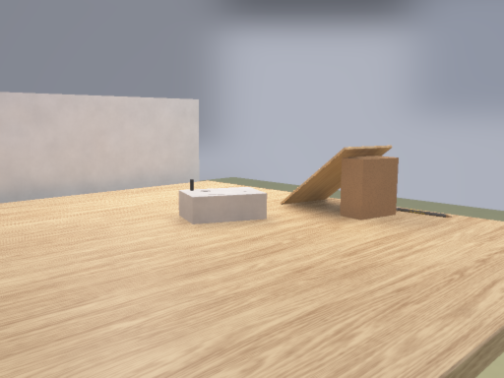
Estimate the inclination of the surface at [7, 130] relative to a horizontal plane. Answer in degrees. 90
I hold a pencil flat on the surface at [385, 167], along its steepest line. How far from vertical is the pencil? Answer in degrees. 0
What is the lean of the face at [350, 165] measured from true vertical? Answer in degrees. 0
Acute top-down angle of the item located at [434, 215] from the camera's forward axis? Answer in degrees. 48
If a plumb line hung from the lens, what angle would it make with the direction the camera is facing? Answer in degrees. 82
